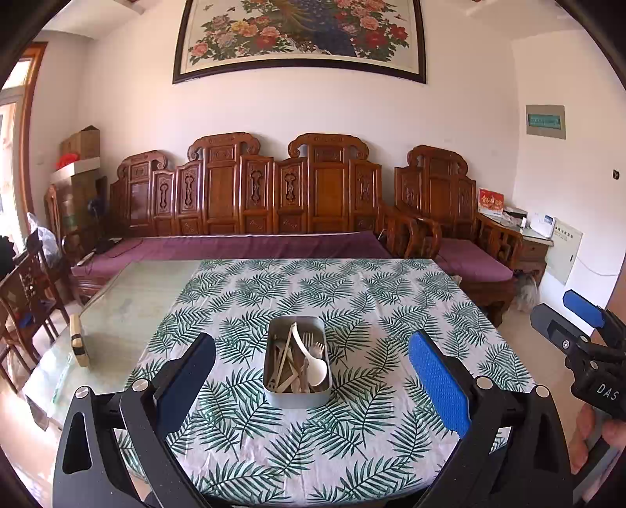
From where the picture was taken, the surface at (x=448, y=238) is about 5 ft away.
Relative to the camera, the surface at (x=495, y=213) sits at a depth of 5 ft.
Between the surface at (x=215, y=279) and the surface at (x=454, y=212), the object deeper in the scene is the surface at (x=454, y=212).
